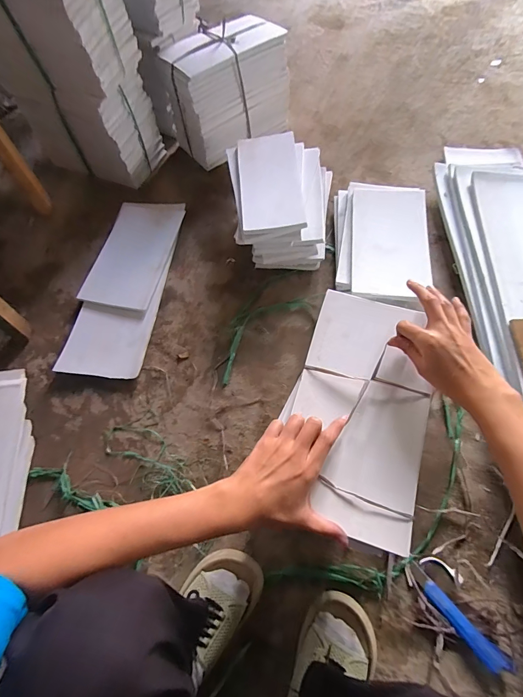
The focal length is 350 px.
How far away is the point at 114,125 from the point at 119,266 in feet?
1.067

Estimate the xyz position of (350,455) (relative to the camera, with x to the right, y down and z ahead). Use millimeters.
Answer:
(102, 122, 401)

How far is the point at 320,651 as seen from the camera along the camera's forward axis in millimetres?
466

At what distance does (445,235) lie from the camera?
80.0 centimetres

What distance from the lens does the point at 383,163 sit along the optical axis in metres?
0.957

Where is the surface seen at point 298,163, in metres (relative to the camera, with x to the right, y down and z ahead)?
(0.079, -0.395, 0.763)

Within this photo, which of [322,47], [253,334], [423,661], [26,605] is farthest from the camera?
[322,47]

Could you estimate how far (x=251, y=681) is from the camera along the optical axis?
49.9 centimetres

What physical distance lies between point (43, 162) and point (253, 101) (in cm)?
59.7

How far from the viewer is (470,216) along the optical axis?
0.777 meters

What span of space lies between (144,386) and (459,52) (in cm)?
144.9

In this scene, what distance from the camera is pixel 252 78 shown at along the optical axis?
87.6cm

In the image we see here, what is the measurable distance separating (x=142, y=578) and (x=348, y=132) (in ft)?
3.763

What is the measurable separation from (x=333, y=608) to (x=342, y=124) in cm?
117.3

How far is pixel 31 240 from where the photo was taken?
911 millimetres

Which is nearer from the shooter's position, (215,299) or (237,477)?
(237,477)

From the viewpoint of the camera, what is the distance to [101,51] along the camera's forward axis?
0.706m

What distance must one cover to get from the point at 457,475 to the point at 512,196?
600 mm

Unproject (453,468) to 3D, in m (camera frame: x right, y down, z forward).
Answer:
(0.328, 0.206, 0.602)

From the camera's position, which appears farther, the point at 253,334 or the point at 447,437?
the point at 253,334

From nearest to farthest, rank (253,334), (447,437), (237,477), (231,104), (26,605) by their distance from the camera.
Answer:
(26,605) → (237,477) → (447,437) → (253,334) → (231,104)

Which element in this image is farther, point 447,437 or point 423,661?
point 447,437

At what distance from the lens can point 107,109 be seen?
0.782 meters
